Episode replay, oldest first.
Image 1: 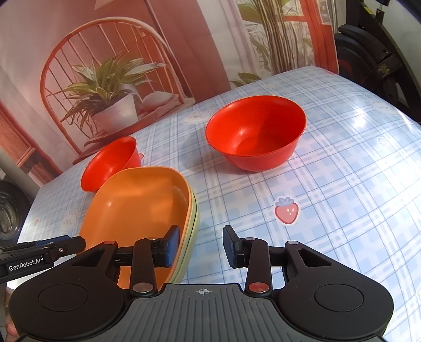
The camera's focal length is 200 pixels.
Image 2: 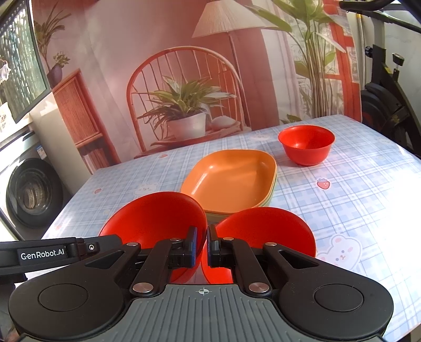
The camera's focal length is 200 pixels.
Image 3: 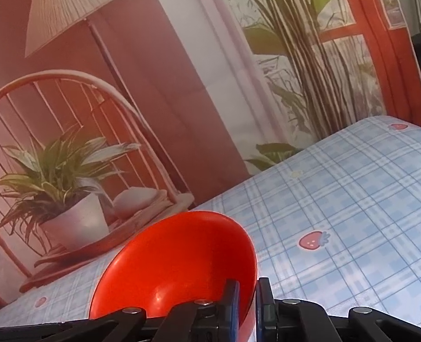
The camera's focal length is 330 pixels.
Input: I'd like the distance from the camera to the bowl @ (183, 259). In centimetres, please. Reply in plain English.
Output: The camera is 19.5 cm from the bowl @ (183, 259).
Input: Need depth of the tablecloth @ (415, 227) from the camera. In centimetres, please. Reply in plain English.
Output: Around 24.4 cm.
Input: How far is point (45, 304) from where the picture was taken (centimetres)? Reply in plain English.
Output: I'd estimate 45.9 cm.
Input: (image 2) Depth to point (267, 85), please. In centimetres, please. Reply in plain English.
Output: Roughly 59.1 cm from the viewpoint.
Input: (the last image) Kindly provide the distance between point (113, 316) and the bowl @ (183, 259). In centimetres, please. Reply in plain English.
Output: Looks like 11.0 cm.
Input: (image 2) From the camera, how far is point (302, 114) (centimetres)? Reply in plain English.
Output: That's 63.2 cm.
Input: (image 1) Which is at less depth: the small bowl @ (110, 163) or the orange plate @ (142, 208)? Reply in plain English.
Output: The orange plate is nearer the lens.
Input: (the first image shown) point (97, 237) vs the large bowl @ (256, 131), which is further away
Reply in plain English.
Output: That would be the large bowl @ (256, 131).
